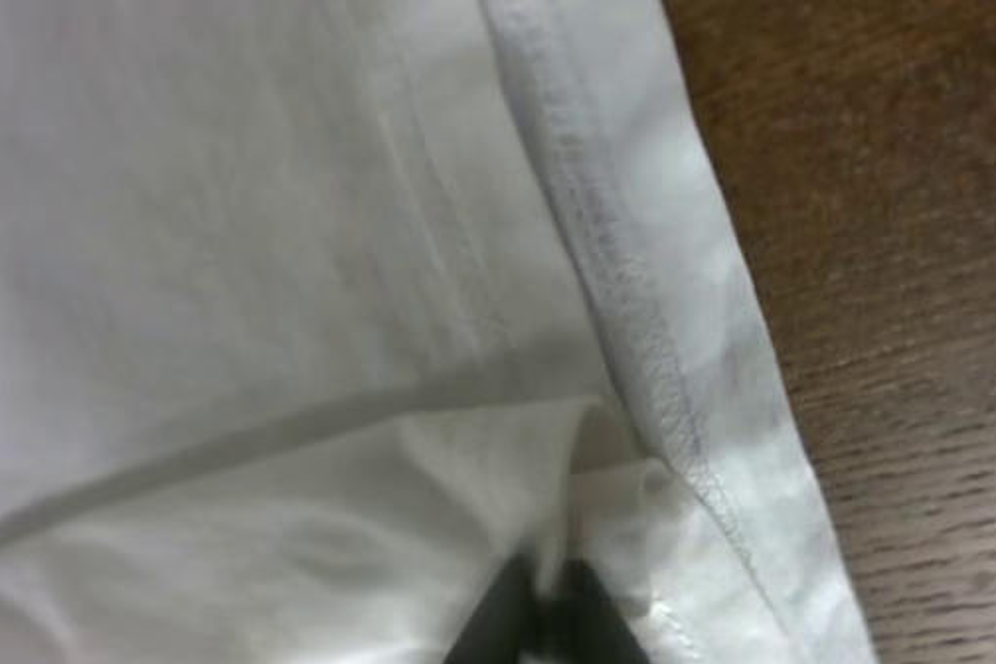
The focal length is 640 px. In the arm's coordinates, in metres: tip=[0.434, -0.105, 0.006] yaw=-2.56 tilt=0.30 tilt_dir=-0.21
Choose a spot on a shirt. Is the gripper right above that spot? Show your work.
Shirt: at (218, 297)
Going straight down, the gripper lands at: (553, 565)
Error right in the image ≈ -0.063 m
Error up in the image ≈ 0.038 m
Image right, in the arm's axes = (cos(yaw), sin(yaw)) = (cos(-2.56), sin(-2.56)) = (-0.836, -0.549)
Image up, in the arm's axes = (-sin(yaw), cos(yaw)) = (0.549, -0.836)
Move = error right · image right + error up · image up = -0.063 · (-0.836, -0.549) + 0.038 · (0.549, -0.836) = (0.074, 0.003) m
Target = tip + move = (0.434, -0.105) + (0.074, 0.003) = (0.508, -0.102) m
Length of the move = √(0.074² + 0.003²) = 0.074 m
Lined up (within 0.02 m)? 0.074 ≥ 0.02, so no
